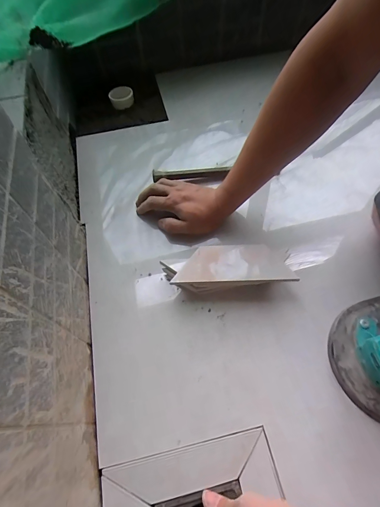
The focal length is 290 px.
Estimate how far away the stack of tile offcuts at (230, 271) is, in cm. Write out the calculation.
Endpoints: (165, 272), (283, 260)
Real size: about 18.0 cm
Size in pixels = sqrt((283 - 165)^2 + (272 - 260)^2) = 119 px
Depth = focal length * real size / size in pixels = 290 * 18.0 / 119 = 43.9 cm
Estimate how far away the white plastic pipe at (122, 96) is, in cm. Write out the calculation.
Endpoints: (108, 97), (133, 97)
Real size: about 5.9 cm
Size in pixels = 133 - 108 = 25 px
Depth = focal length * real size / size in pixels = 290 * 5.9 / 25 = 68.4 cm
